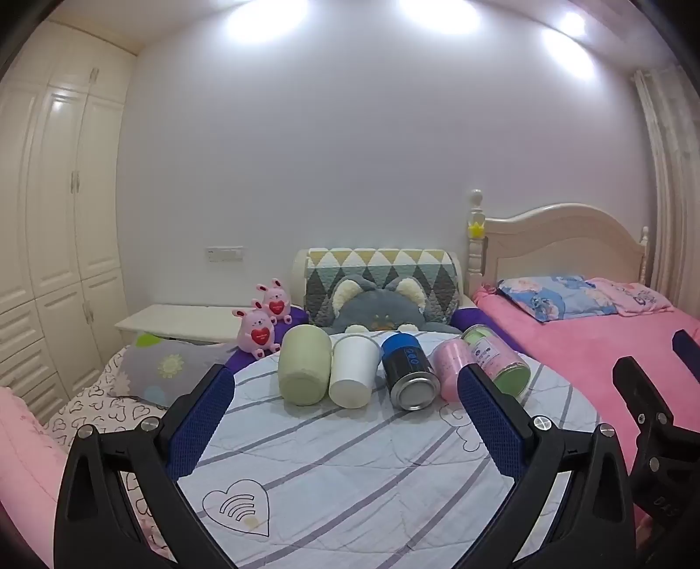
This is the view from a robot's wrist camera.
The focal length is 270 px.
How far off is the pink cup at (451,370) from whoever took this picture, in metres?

Roughly 0.314 metres.

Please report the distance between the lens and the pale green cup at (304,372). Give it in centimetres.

Roughly 31.7 centimetres.

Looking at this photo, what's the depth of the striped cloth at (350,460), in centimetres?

Roughly 23.5 centimetres.

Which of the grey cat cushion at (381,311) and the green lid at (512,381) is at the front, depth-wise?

The green lid.

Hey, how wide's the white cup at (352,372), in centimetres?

Roughly 5.8 centimetres.

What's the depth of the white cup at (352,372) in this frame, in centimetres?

Roughly 31.7 centimetres.

